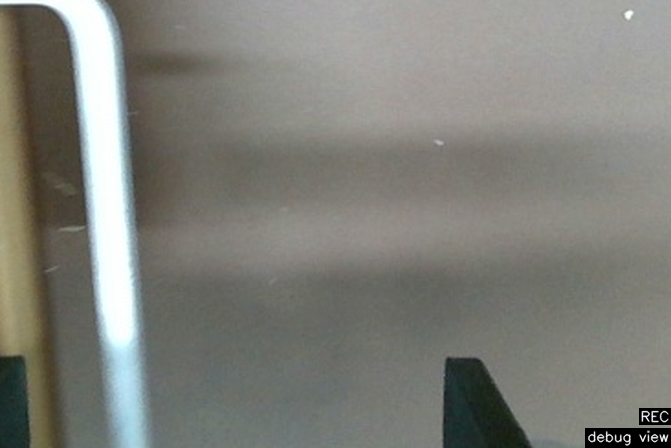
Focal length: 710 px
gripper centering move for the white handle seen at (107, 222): Left by 4 centimeters and up by 3 centimeters
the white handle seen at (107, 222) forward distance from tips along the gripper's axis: 3 centimeters
